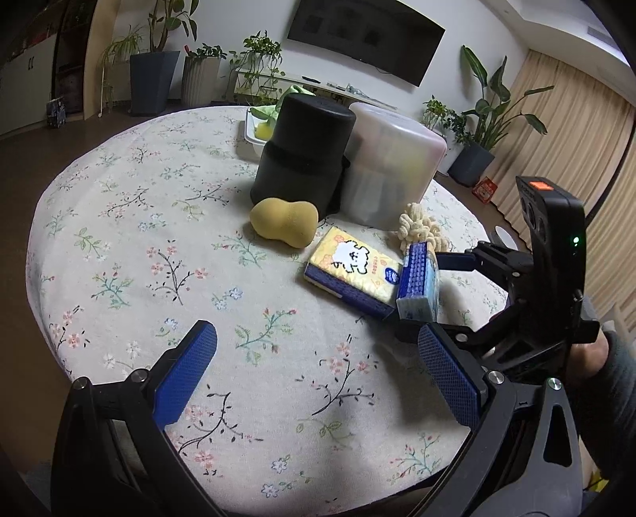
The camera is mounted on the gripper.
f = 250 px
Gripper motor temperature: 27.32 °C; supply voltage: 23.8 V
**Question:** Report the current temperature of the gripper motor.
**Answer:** The gripper motor temperature is 27.32 °C.

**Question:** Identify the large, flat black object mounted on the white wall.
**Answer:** It is a television.

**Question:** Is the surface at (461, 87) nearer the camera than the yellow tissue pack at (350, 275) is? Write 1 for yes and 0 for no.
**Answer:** 0

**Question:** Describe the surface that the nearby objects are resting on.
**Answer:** They are on a round table covered with a white floral tablecloth.

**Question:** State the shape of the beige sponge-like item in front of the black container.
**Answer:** Like a peanut, with rounded ends and a narrower middle

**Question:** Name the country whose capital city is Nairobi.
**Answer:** Kenya

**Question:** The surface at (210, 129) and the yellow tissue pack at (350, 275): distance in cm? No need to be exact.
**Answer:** About 35 cm apart.

